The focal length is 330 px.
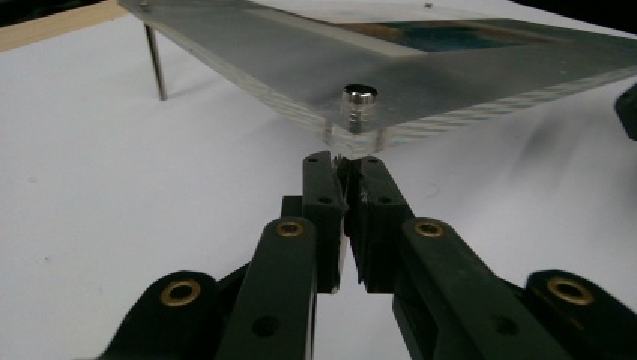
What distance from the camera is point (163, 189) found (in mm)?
197

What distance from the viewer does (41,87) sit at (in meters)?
0.253

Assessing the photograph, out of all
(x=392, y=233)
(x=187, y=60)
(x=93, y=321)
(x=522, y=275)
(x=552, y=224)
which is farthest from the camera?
(x=187, y=60)

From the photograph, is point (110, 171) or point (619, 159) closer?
point (110, 171)

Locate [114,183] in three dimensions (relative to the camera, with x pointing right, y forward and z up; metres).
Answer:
(-0.124, 0.198, -0.002)

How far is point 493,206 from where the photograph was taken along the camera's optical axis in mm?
208

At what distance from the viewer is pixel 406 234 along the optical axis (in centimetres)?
7.2

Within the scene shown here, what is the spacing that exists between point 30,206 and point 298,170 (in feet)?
0.508

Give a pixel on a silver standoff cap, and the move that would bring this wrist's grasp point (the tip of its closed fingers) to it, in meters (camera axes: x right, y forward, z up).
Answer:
(358, 98), offset (0.001, -0.024, 0.024)

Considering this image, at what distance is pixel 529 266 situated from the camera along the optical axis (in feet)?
0.598

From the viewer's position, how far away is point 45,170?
7.90 inches

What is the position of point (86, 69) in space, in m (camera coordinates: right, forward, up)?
(-0.196, 0.273, 0.094)

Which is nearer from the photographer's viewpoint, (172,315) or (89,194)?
(172,315)

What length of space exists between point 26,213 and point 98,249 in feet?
0.170

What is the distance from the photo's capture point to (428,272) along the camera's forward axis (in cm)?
6.1

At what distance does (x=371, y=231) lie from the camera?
0.080 meters

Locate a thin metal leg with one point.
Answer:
(153, 62)

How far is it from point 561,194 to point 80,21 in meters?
0.499

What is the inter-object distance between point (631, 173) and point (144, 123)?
1.173 ft
